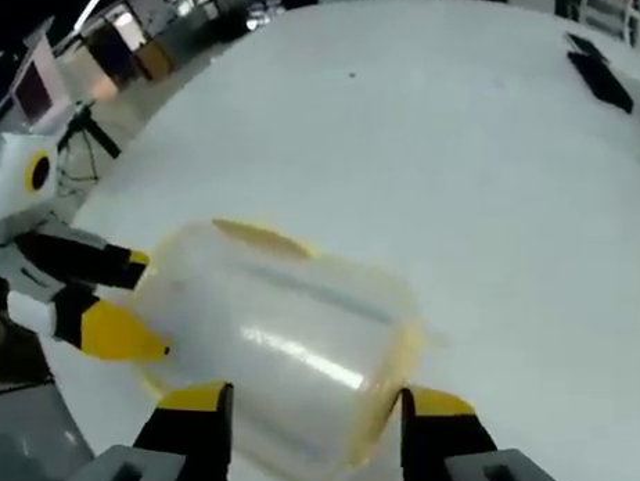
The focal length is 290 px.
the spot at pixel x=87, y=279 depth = 0.164 meters
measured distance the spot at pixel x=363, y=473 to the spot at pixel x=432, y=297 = 0.125 meters
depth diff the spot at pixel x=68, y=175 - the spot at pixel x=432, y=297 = 0.535 meters
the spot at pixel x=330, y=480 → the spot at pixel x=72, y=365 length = 0.352 meters
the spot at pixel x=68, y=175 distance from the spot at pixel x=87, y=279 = 0.930 meters
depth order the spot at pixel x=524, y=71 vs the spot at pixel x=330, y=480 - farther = The spot at pixel x=524, y=71
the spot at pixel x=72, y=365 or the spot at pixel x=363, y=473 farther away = The spot at pixel x=72, y=365
